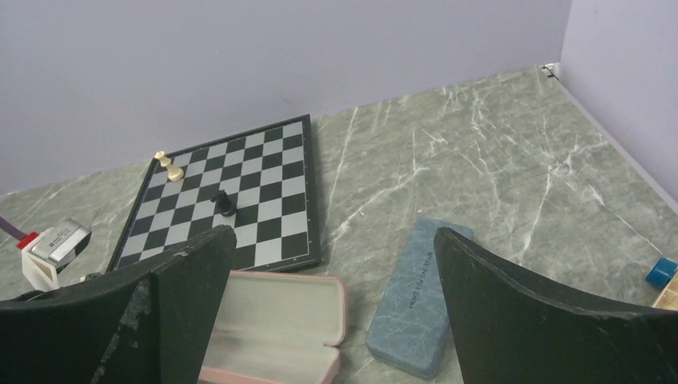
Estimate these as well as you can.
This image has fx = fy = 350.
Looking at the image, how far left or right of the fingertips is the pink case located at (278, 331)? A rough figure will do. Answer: 7 cm to the left
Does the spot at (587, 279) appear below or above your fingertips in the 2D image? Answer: Below
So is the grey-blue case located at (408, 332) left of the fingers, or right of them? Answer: Right
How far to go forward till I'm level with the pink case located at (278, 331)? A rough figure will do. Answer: 4 cm
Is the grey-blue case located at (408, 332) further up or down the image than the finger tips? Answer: Down
